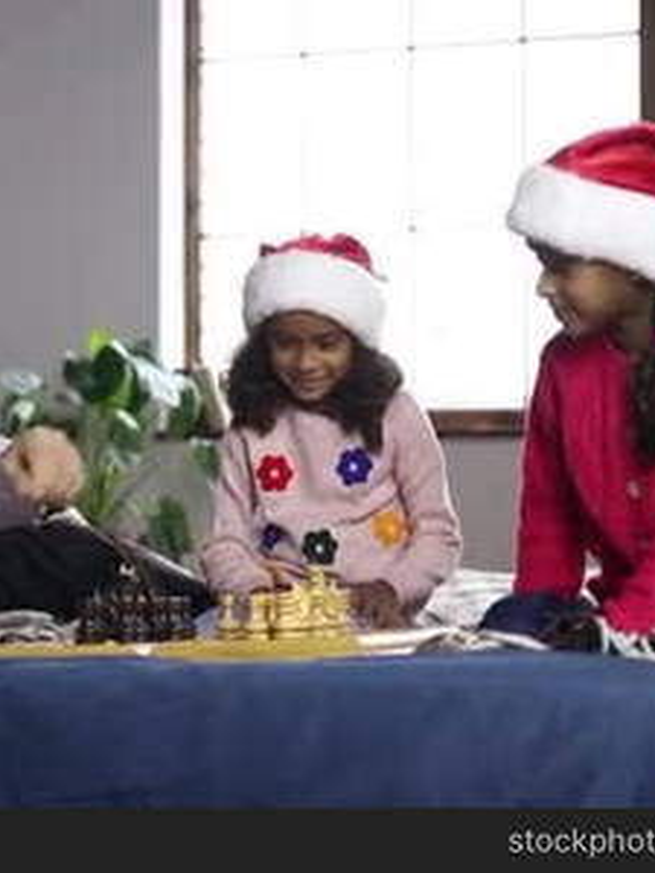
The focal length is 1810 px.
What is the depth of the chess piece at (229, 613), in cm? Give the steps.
Endpoints: (234, 594), (228, 639)
Real size: about 4.7 cm
Apparent size = sqrt((234 - 228)^2 + (639 - 594)^2) = 45 px
Depth = focal length * real size / apparent size = 1810 * 4.7 / 45 = 189.0 cm
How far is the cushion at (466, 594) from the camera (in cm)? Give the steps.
Endpoints: (418, 623), (512, 573)
Real size: about 14.3 cm
Apparent size = sqrt((512 - 418)^2 + (623 - 573)^2) = 106 px
Depth = focal length * real size / apparent size = 1810 * 14.3 / 106 = 244.2 cm
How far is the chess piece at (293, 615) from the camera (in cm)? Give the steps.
Endpoints: (293, 585), (293, 639)
Real size: about 5.4 cm
Apparent size = 639 - 585 = 54 px
Depth = focal length * real size / apparent size = 1810 * 5.4 / 54 = 181.0 cm
